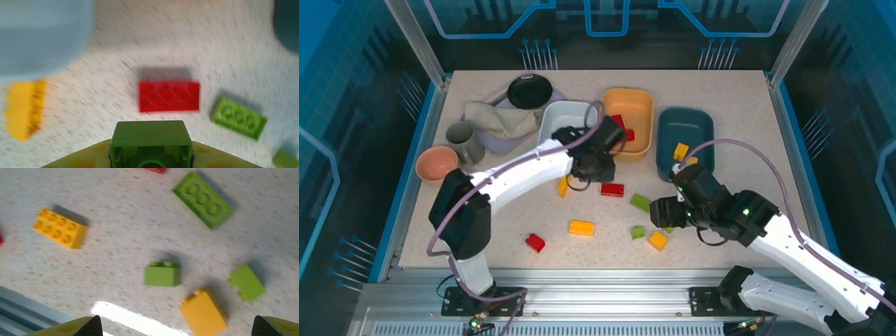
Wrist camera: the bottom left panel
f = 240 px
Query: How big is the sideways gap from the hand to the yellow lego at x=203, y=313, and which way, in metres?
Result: 0.027 m right or so.
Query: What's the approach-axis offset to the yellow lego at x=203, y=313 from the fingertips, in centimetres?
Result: Still 10.1 cm.
